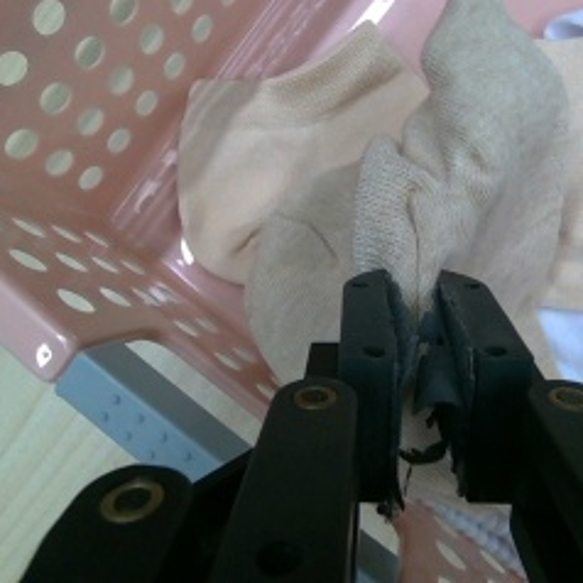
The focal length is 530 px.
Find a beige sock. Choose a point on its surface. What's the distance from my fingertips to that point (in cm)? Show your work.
Where the fingertips would meet: pixel (410, 324), depth ≈ 11.4 cm
Beige sock: pixel (282, 128), depth ≈ 17.9 cm
Ahead = object depth - fingertip depth = 17.9 - 11.4 = 6.5 cm
Right of the fingertips ≈ -3.7 cm
Down from the fingertips ≈ -6.2 cm
Distance = sqrt(ahead^2 + right^2 + down^2) = sqrt(6.5^2 + (-3.7)^2 + (-6.2)^2) = 9.7 cm
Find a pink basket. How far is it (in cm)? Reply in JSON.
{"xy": [15, 153], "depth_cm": 13.9}
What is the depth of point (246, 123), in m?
0.178
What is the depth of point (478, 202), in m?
0.115
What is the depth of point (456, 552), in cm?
12.3
